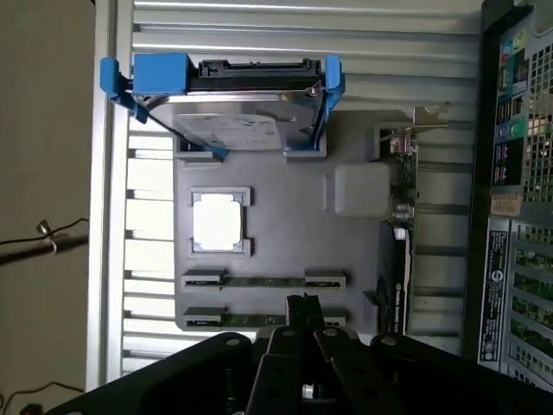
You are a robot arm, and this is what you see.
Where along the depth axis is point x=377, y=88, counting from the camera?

12.5 inches.

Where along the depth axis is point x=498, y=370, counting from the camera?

11.9 inches.

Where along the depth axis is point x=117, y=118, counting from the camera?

13.0 inches.

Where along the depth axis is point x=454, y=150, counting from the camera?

12.4 inches.

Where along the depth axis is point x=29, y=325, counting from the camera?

47.1 inches.

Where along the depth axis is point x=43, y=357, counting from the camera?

47.1 inches.

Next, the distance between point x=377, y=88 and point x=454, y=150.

3.6 inches.

